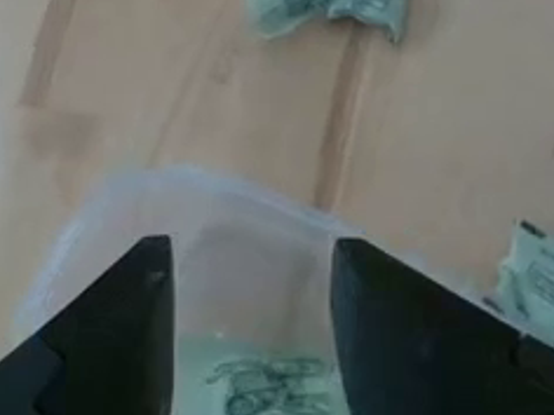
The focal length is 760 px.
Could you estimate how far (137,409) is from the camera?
74mm

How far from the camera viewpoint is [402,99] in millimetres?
222

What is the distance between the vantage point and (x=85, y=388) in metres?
0.064

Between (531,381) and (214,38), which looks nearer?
(531,381)

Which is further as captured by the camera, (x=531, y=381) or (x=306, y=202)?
(x=306, y=202)

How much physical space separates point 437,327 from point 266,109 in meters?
0.162

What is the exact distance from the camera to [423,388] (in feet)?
0.258

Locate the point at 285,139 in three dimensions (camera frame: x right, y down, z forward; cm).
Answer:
(0.2, -2.1, 23.2)

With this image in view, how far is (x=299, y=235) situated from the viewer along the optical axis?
8.90 inches

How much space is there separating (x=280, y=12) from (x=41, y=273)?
0.117m

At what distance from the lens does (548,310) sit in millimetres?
200

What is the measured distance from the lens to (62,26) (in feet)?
0.867

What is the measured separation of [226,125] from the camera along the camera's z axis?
0.238 meters

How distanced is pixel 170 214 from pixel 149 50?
5.7cm

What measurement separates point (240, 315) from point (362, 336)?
0.449 ft

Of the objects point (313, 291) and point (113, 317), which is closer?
point (113, 317)

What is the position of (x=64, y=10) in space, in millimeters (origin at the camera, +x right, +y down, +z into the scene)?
(-78, -72, 265)
